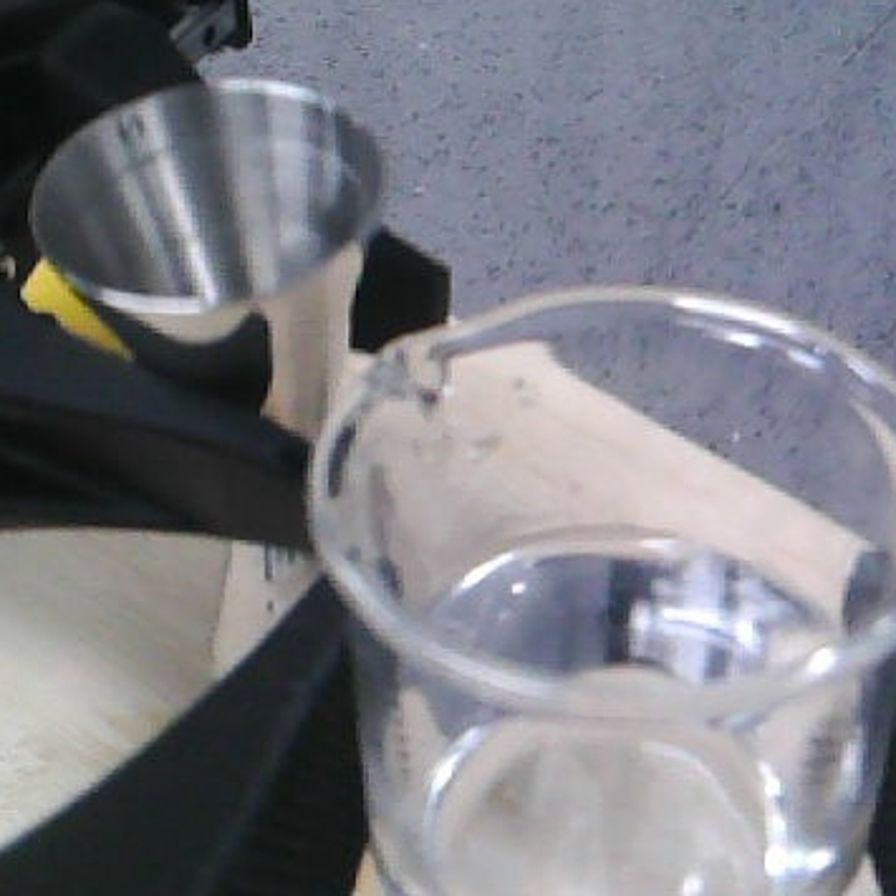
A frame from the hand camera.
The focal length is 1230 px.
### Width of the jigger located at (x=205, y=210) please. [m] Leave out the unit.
0.046

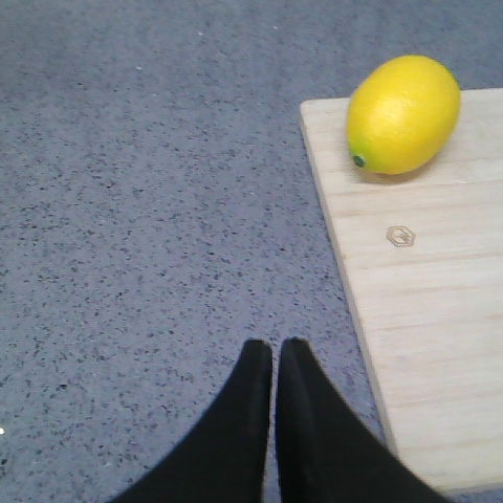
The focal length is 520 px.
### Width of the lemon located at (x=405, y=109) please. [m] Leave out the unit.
0.069

